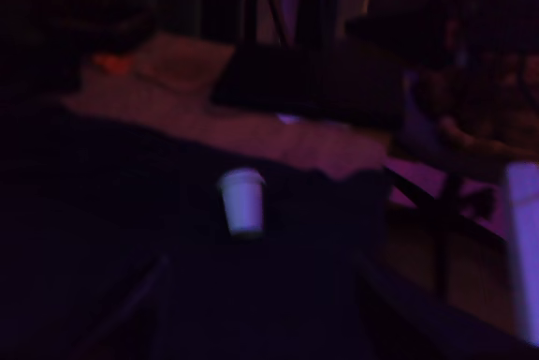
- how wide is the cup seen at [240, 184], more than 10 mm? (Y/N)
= Y
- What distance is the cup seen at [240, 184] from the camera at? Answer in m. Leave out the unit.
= 0.301
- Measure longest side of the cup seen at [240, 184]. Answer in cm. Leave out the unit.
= 4.8
